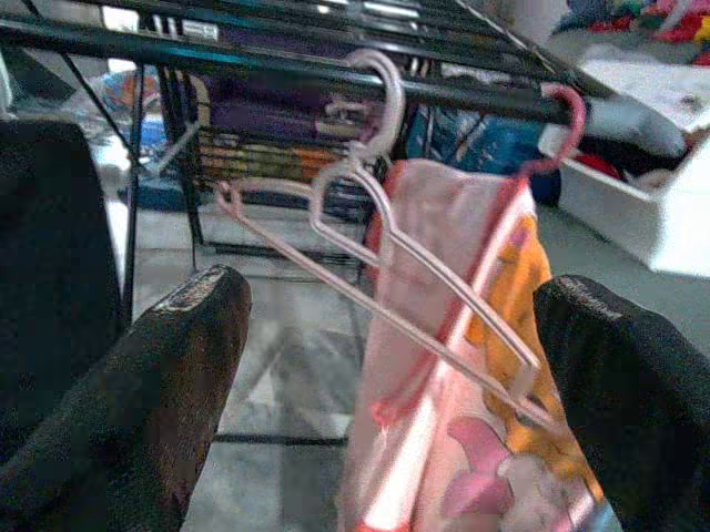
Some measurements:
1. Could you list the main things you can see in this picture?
I can see dark gripper fingers, plastic hangers, a black metal rack, a pink and orange printed cloth item, a white open container and piles of fabric.
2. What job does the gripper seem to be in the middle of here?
It seems to be working with clothes hangers on a rack, perhaps hanging up or taking down laundry.
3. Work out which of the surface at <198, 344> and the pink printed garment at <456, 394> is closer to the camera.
surface at <198, 344>
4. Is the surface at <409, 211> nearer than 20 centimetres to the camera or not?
no
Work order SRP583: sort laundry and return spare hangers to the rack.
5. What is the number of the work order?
SRP583
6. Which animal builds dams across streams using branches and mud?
The beaver
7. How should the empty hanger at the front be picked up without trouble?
Grip it gently near the neck below the hook, then lift the hook clear of the bar before pulling it away.
